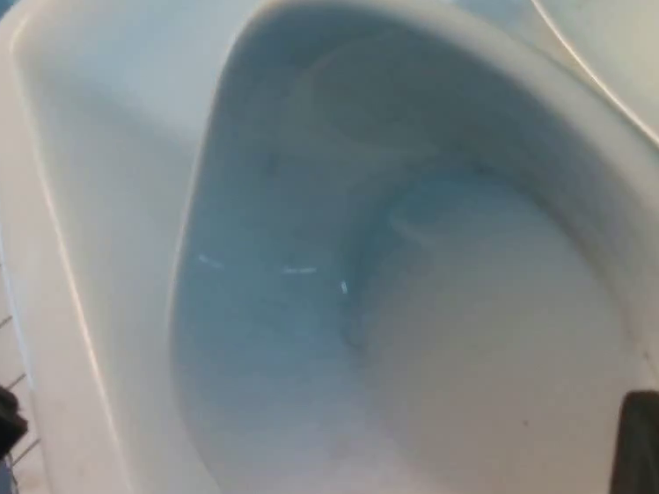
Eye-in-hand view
Q: Report the point-to-point distance between the surface at (374, 163) and the surface at (146, 336). Measure in inches. Round it. Answer in a sentence.
A: They're about 5 in apart.
Q: what is distance of the surface at (271, 447) to the camera
Measure in inches. Round it. Tell me briefly.
A: 7 in from the camera.
Q: Identify the one closer to the camera: the surface at (391, 6) or the surface at (374, 163). Tell me briefly.
A: Closer: the surface at (391, 6)
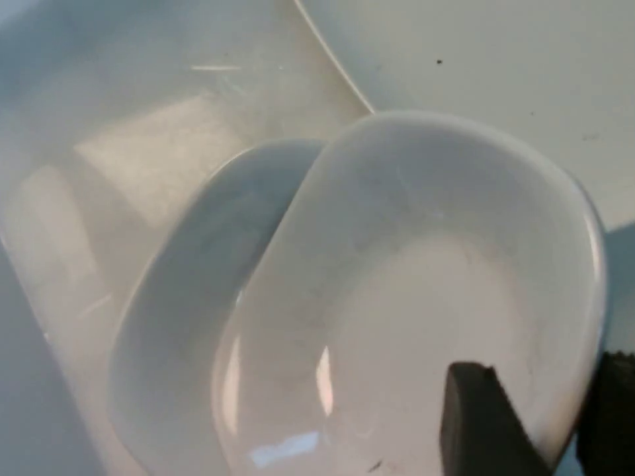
Q: Report the point-to-point distance between the surface at (629, 181) and the surface at (311, 231). Measure in inches. Round it. Answer in a sentence.
A: They're about 4 in apart.
Q: what is distance of the surface at (629, 181) to the camera
Measure in inches. Round it. Tell me briefly.
A: 8 in from the camera.
Q: Identify the one closer to the camera: the surface at (442, 98) or the surface at (225, 285). Tell me briefly.
A: Closer: the surface at (225, 285)
